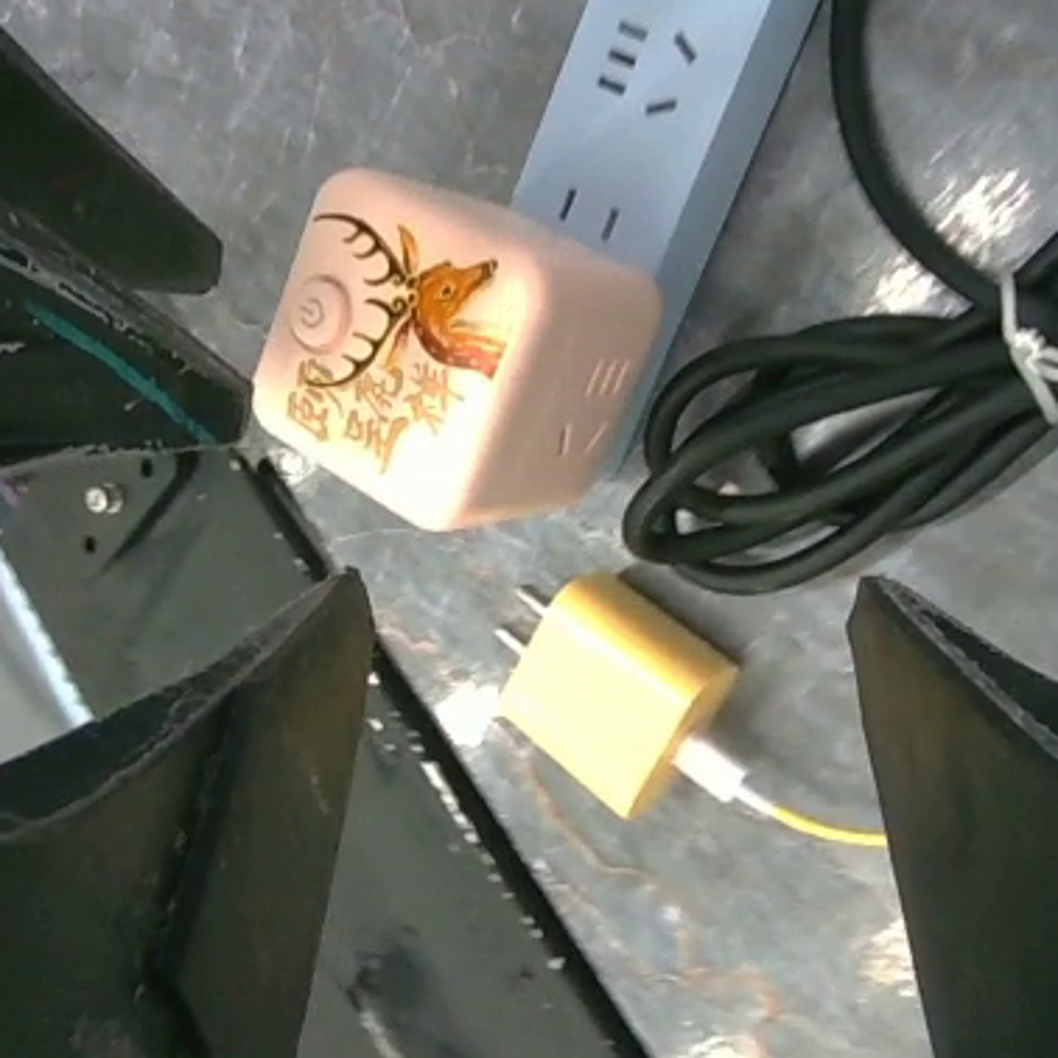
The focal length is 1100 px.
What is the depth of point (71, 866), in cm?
6.6
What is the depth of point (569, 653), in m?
0.259
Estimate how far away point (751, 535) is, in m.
0.244
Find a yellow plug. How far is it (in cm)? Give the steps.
Location: (614, 695)
Opposite edges: (536, 636), (683, 743)
Apparent size = sqrt((683 - 536)^2 + (743 - 636)^2) = 182 px
True size ≈ 4.3 cm
Depth = focal length * true size / apparent size = 1100 * 4.3 / 182 = 26.0 cm
